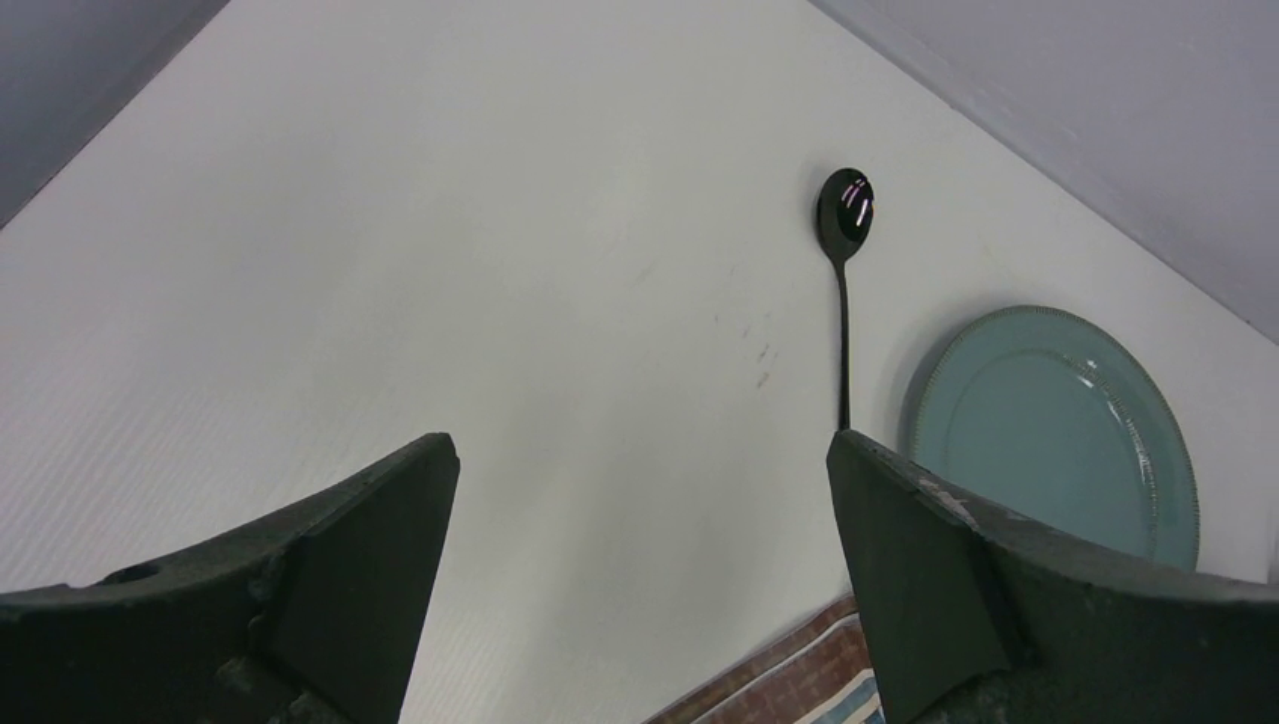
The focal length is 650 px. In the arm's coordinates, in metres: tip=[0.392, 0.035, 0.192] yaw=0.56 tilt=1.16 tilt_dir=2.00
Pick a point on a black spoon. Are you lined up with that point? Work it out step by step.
Black spoon: pixel (845, 202)
Spot straight below the gripper: (537, 495)
Error right in the image ~ 0.171 m
Error up in the image ~ 0.171 m
Image right, in the arm's axes = (cos(yaw), sin(yaw)) = (cos(0.56), sin(0.56)) = (0.847, 0.531)
Image up, in the arm's axes = (-sin(yaw), cos(yaw)) = (-0.531, 0.847)
Move = error right * image right + error up * image up = 0.171 * (0.847, 0.531) + 0.171 * (-0.531, 0.847) = (0.054, 0.236) m
Target = tip + move = (0.392, 0.035) + (0.054, 0.236) = (0.446, 0.271) m
Distance to move = sqrt(0.054**2 + 0.236**2) = 0.242 m
Lined up (within 0.02 m)? 0.242 >= 0.02, so no
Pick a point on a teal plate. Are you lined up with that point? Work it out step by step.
Teal plate: pixel (1045, 429)
Spot straight below the gripper: (537, 495)
Error right in the image ~ 0.318 m
Error up in the image ~ 0.045 m
Image right, in the arm's axes = (cos(yaw), sin(yaw)) = (cos(0.56), sin(0.56)) = (0.847, 0.531)
Image up, in the arm's axes = (-sin(yaw), cos(yaw)) = (-0.531, 0.847)
Move = error right * image right + error up * image up = 0.318 * (0.847, 0.531) + 0.045 * (-0.531, 0.847) = (0.245, 0.207) m
Target = tip + move = (0.392, 0.035) + (0.245, 0.207) = (0.637, 0.242) m
Distance to move = sqrt(0.245**2 + 0.207**2) = 0.321 m
Lined up (within 0.02 m)? 0.321 >= 0.02, so no
